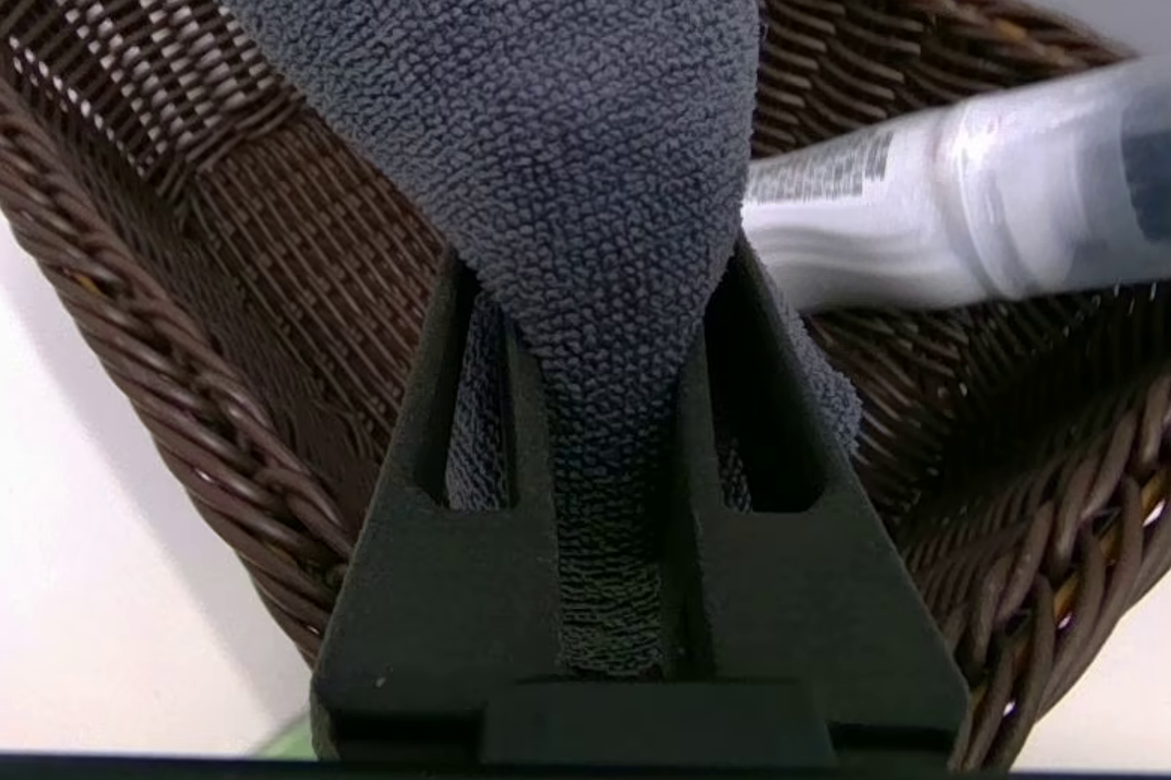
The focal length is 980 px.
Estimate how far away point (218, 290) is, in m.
0.253
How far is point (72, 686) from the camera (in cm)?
23.3
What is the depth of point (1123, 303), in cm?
20.2
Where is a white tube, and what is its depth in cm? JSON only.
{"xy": [999, 182], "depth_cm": 17.6}
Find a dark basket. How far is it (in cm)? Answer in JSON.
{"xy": [128, 332], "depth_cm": 17.0}
